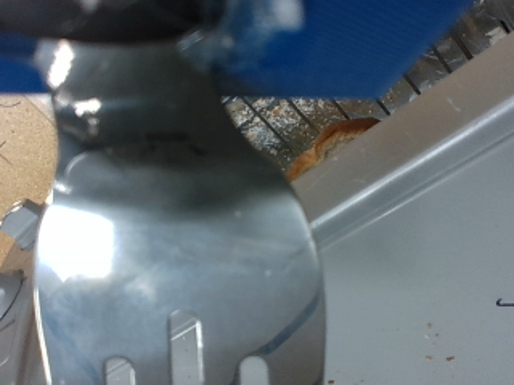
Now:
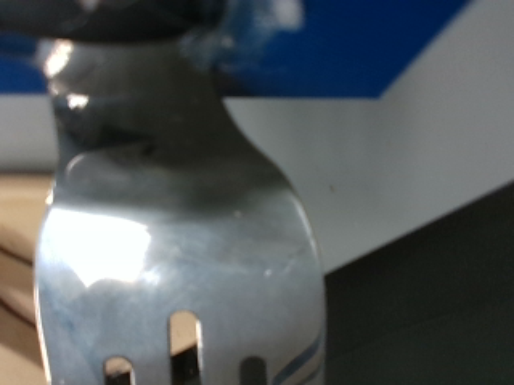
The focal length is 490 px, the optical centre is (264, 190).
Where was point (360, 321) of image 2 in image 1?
out of view
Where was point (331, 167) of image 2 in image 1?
out of view
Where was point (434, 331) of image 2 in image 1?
out of view
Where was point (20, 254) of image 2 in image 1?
out of view
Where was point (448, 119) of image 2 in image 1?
out of view
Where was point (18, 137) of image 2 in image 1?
out of view
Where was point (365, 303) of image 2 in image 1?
out of view
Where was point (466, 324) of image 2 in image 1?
out of view
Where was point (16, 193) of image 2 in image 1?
out of view
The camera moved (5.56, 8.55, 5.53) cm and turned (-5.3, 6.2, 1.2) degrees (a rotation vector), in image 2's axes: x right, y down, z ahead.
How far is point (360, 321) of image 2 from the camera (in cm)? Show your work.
Match in image 1: out of view, so can't triangulate
Estimated depth ~ 37.1 cm
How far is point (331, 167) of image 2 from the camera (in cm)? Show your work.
Match in image 1: out of view, so can't triangulate
Estimated depth ~ 18.3 cm
